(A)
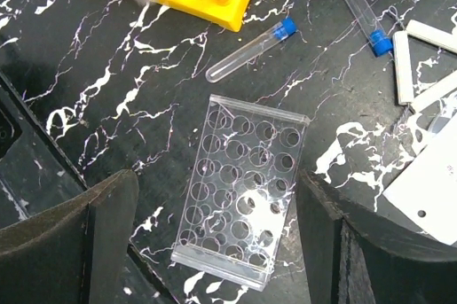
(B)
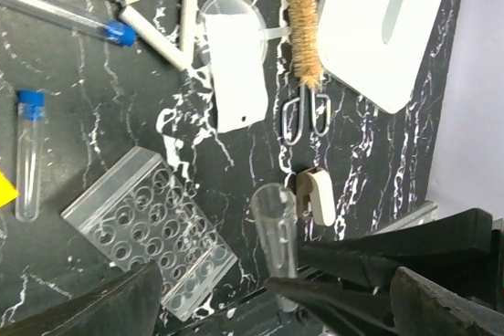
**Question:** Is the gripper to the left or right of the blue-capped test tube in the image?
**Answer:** Right.

